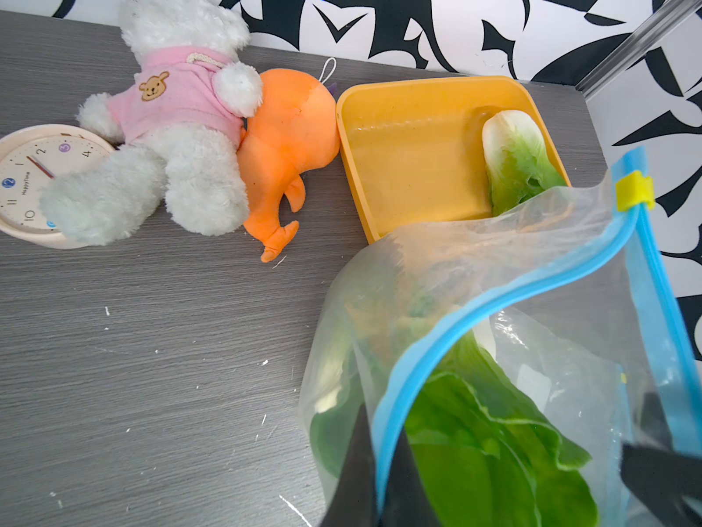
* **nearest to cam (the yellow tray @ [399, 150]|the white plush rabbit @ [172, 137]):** The white plush rabbit.
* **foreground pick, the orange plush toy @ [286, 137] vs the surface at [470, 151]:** The orange plush toy @ [286, 137].
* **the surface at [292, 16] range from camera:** 436 millimeters.
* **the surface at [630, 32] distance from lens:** 522 millimeters.
